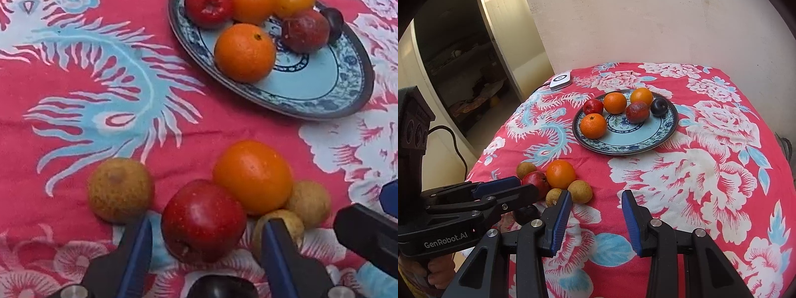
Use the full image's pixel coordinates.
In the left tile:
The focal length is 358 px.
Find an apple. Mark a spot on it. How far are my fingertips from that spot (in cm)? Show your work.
Where the fingertips would meet: at (202, 228), depth ~ 13.1 cm
Apple: at (203, 222), depth ~ 12.3 cm
Ahead = object depth - fingertip depth = 12.3 - 13.1 = -0.8 cm
Right of the fingertips ~ 0.0 cm
Down from the fingertips ~ -0.4 cm
Distance = sqrt(ahead**2 + right**2 + down**2) = sqrt((-0.8)**2 + 0.0**2 + (-0.4)**2) = 0.9 cm
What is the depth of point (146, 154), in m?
0.163
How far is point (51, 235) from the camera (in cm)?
12.6
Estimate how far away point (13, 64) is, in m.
0.169
